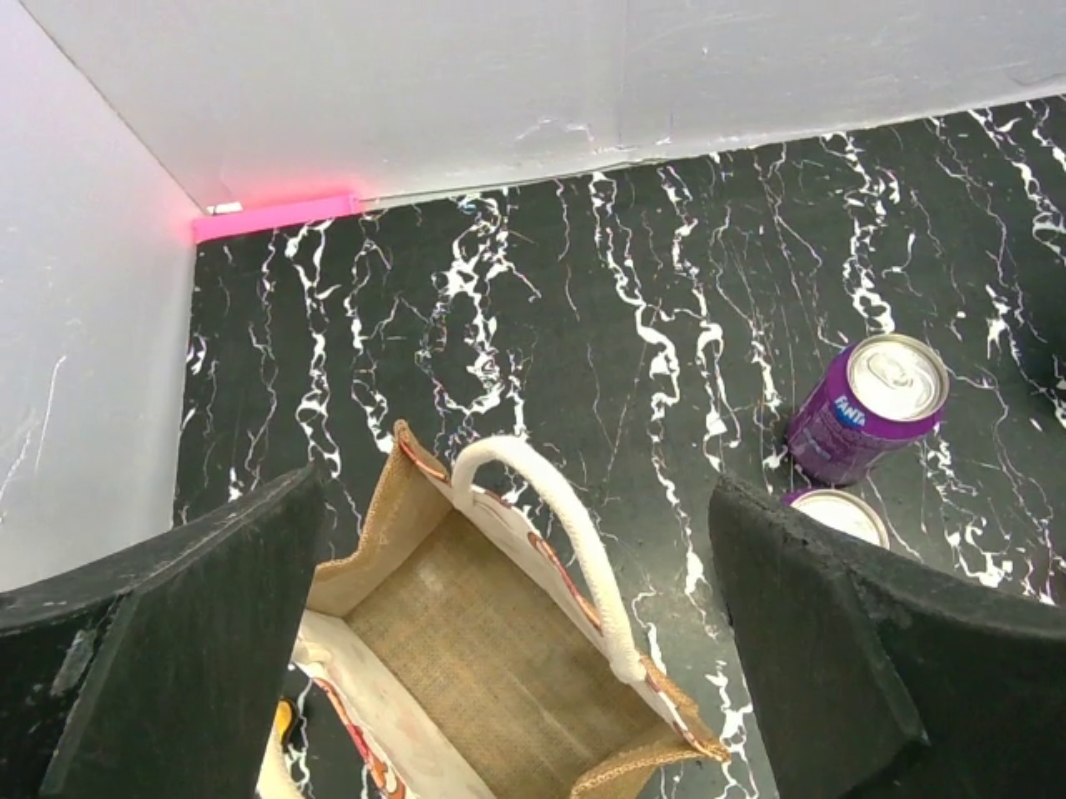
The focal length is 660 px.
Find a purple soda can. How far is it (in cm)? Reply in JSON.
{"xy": [878, 398], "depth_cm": 36.0}
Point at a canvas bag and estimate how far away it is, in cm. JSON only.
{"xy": [475, 678], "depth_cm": 43.0}
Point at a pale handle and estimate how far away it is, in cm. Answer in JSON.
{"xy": [508, 450], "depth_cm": 23.6}
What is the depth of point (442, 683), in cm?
43.1
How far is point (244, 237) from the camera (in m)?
0.603
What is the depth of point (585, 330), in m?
0.526
